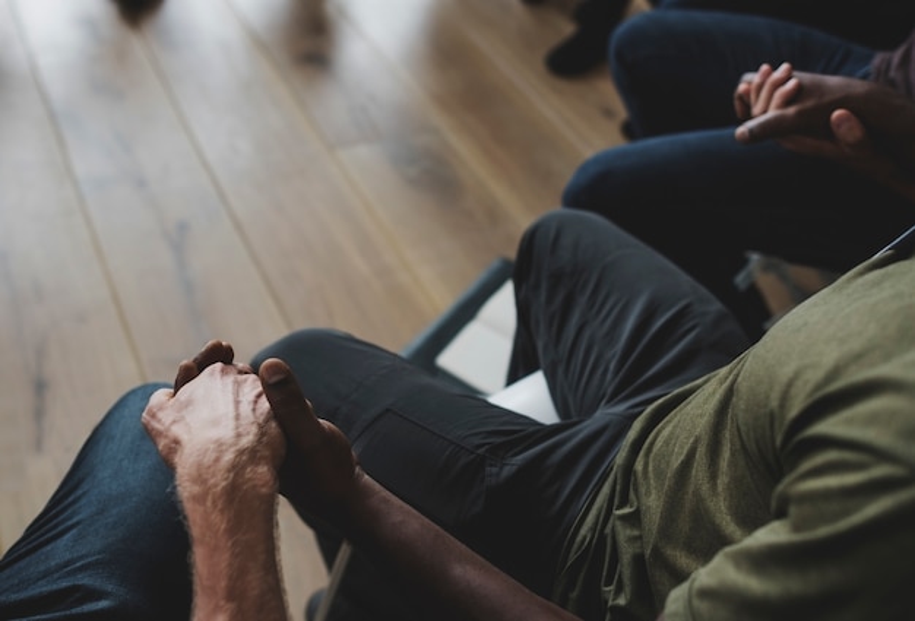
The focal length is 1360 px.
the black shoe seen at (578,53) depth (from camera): 2.91 meters
